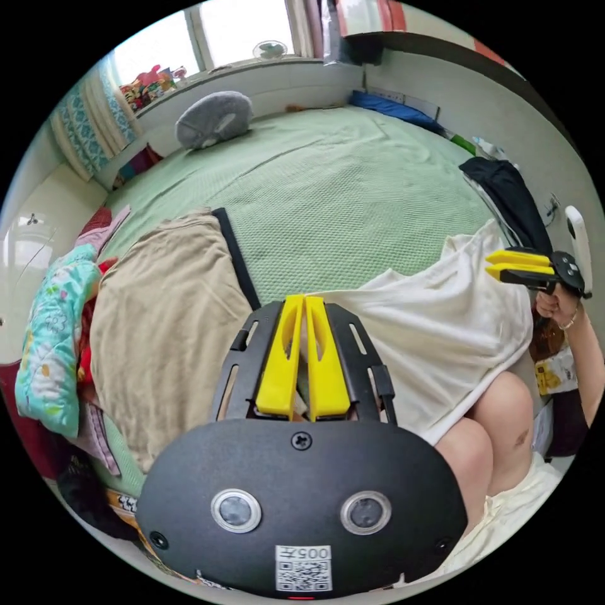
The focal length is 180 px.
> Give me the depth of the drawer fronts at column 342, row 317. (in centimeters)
No drawer fronts visible
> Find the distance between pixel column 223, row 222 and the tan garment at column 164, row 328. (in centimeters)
Approx. 23.5 centimeters
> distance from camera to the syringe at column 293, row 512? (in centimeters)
No syringe visible
